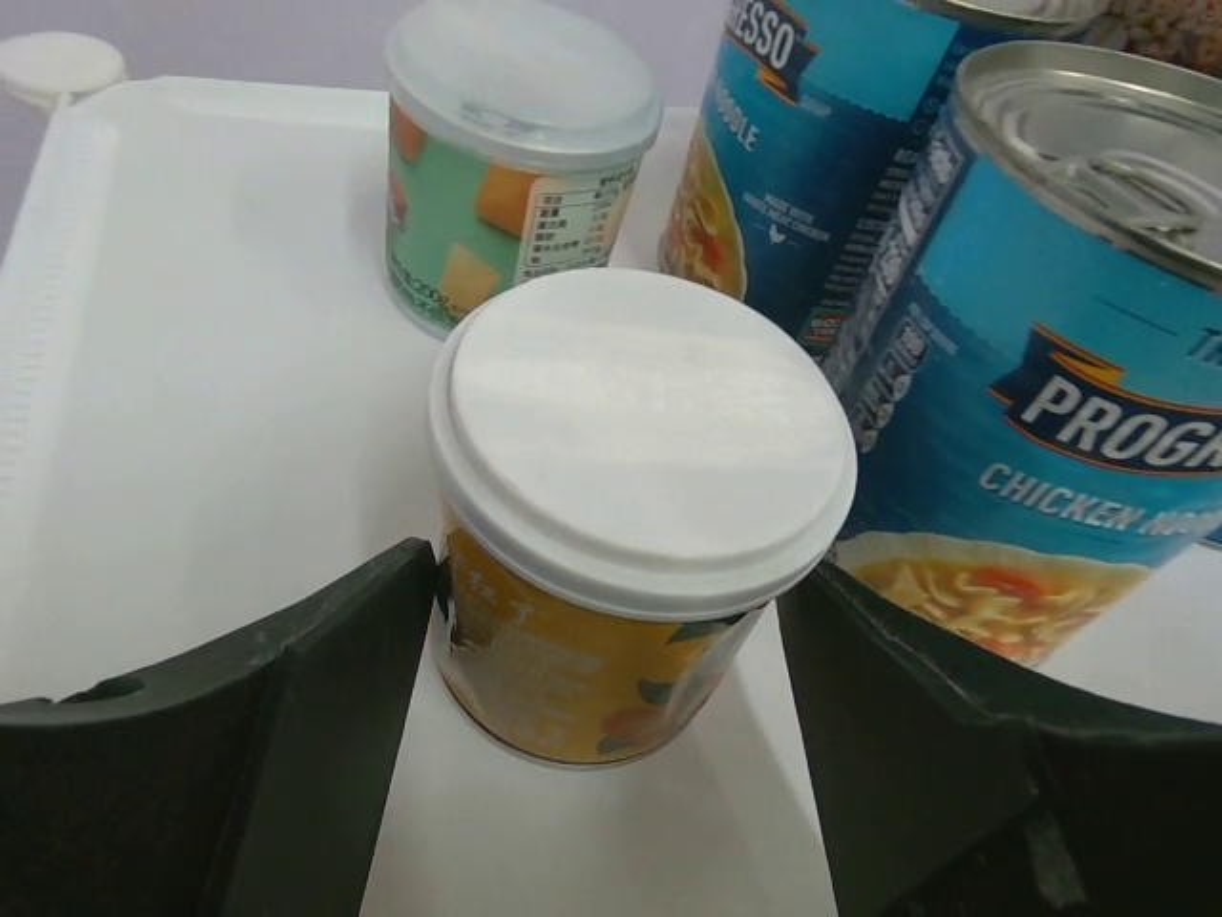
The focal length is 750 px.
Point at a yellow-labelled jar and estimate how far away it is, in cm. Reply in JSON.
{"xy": [642, 449], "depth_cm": 10.2}
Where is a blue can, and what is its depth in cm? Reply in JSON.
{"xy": [1024, 363], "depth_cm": 11.4}
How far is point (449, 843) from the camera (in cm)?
13.1
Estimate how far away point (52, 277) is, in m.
0.186
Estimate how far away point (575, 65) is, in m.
0.180
